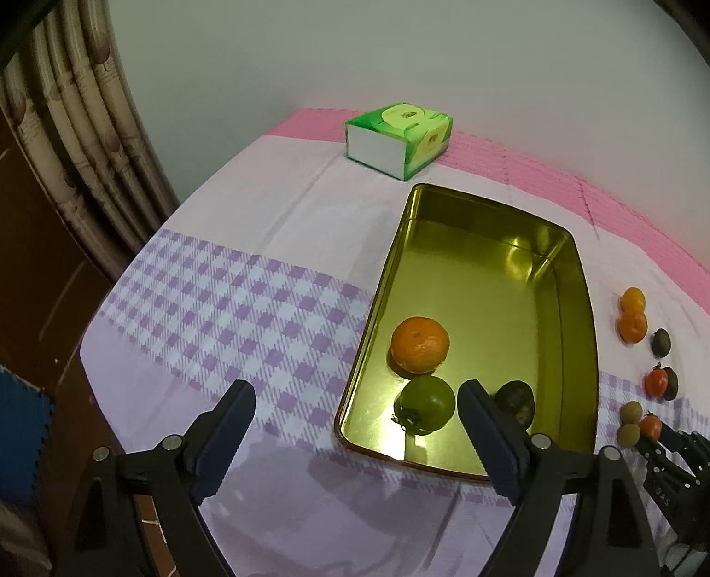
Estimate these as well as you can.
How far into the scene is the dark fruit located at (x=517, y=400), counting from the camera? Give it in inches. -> 6.1 inches
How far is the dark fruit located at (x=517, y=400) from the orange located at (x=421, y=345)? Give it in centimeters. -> 7.9 centimeters
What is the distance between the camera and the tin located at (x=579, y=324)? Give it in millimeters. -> 183 millimeters
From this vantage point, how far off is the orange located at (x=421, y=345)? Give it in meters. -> 0.179 meters
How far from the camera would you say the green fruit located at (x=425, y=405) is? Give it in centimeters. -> 15.6 centimeters
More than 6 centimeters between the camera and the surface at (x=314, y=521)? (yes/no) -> yes
